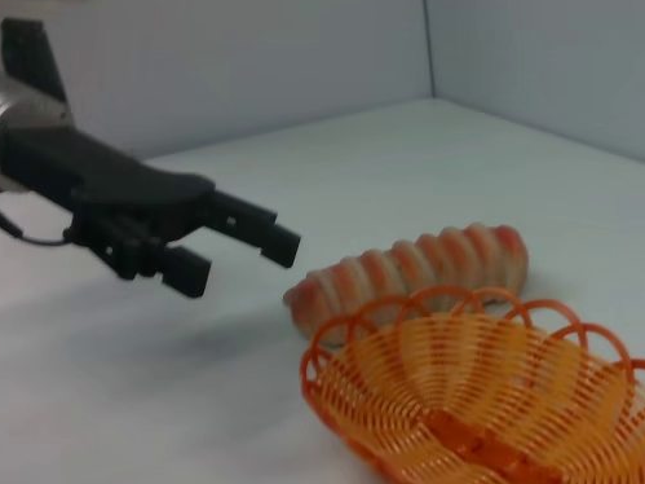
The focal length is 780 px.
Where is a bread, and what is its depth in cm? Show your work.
Pixel: (409, 272)
Edge pixels: (283, 302), (528, 252)
Size in the image = √((528 - 283)² + (302 - 252)²) = 250 px
Real size ≈ 14.4 cm
Distance from the camera = focal length × real size / size in the image = 780 × 14.4 / 250 = 44.9 cm
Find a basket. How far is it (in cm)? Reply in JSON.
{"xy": [609, 400], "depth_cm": 33.1}
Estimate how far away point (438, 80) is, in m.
0.941
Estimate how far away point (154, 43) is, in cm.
79.2
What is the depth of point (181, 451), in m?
0.368
